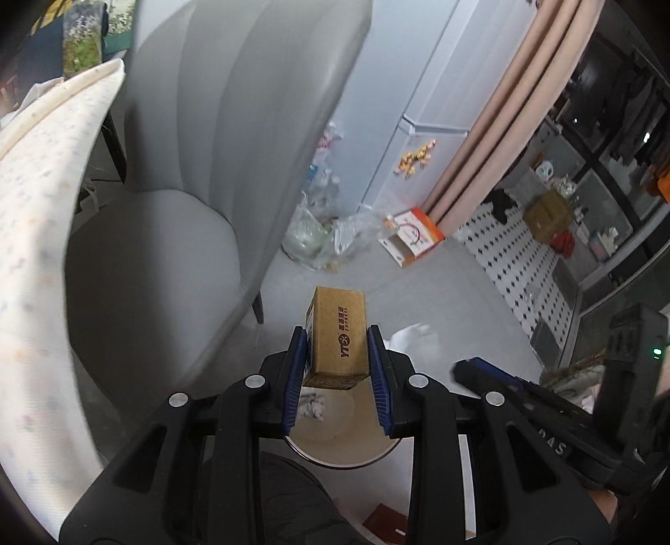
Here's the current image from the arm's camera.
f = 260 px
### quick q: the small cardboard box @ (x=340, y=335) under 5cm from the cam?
no

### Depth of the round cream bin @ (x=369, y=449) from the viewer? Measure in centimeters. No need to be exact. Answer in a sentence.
The camera sees the round cream bin @ (x=369, y=449) at a depth of 37cm.

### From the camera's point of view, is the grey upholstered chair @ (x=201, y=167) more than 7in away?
yes

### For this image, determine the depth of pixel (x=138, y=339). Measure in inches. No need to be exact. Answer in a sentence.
The depth of pixel (x=138, y=339) is 12in.

